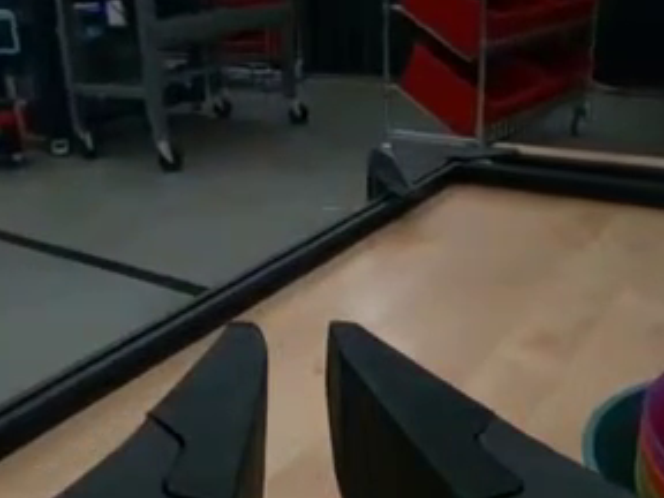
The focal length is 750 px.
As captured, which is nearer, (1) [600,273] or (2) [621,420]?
(2) [621,420]

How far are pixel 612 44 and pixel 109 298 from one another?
3.348 metres

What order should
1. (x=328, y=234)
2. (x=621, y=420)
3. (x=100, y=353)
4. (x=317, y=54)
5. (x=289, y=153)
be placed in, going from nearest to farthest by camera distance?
(x=621, y=420), (x=100, y=353), (x=328, y=234), (x=289, y=153), (x=317, y=54)

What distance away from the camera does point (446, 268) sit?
0.615 m

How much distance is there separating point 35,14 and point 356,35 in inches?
86.91

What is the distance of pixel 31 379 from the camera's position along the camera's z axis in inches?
72.71

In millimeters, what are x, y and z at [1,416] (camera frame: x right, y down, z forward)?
(-182, 93, 394)

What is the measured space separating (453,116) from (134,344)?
292.7 centimetres

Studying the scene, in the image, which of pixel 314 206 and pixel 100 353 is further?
pixel 314 206

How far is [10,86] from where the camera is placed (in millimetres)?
3932

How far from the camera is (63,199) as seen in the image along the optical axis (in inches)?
126.98

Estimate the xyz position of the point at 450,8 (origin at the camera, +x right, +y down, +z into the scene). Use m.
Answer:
(0.456, -0.947, 2.984)

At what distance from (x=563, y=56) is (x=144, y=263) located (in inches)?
93.21

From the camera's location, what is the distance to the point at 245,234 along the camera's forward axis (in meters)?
2.776

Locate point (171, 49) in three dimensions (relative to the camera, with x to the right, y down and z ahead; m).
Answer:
(-0.872, -1.081, 3.944)

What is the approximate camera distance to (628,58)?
14.391 ft

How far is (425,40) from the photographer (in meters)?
3.209

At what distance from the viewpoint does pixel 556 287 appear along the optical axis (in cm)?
57.8

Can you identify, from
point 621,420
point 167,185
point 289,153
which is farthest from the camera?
point 289,153

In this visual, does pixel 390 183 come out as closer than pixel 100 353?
No

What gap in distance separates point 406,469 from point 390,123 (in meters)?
3.660

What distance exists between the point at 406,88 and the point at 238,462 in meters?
3.364

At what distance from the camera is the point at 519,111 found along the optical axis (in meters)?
3.425
